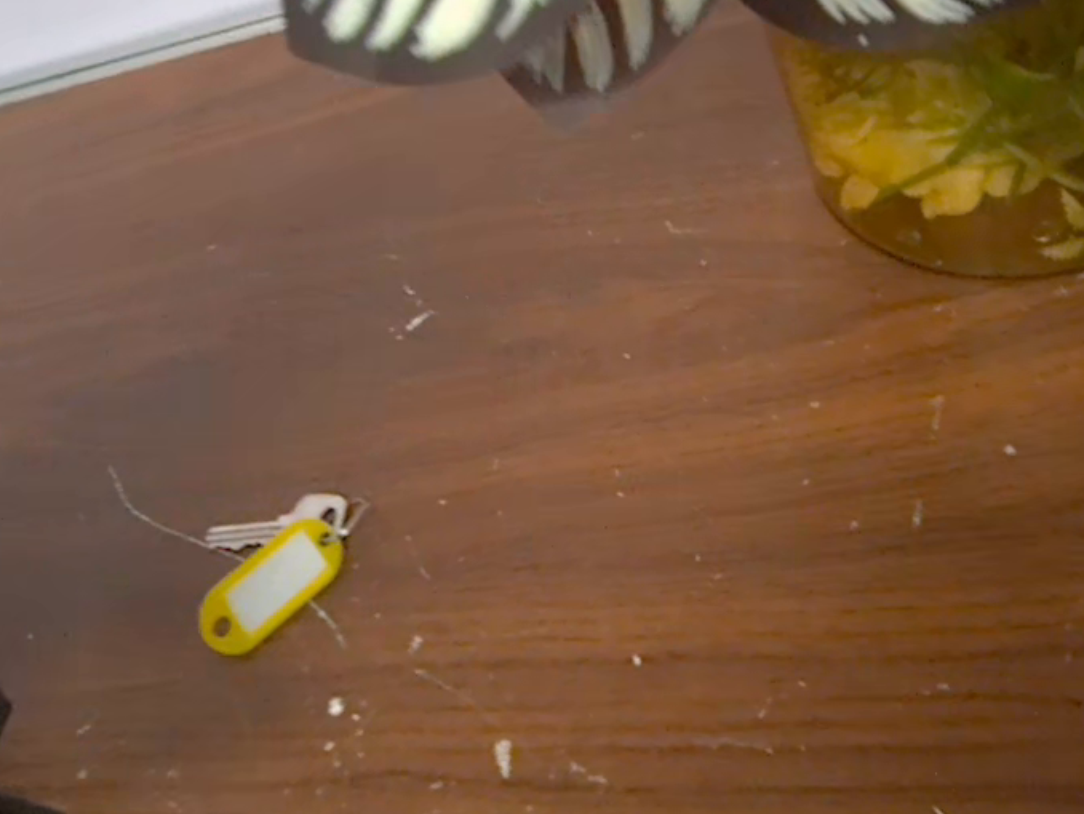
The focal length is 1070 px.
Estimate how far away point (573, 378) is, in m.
0.36
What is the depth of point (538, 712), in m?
0.30
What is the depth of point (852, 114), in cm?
30.0
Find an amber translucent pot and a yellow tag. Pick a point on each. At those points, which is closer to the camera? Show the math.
Amber translucent pot: pixel (1011, 152), depth ≈ 28.9 cm
Yellow tag: pixel (264, 592), depth ≈ 34.1 cm
Depths: 28.9 < 34.1
Answer: amber translucent pot
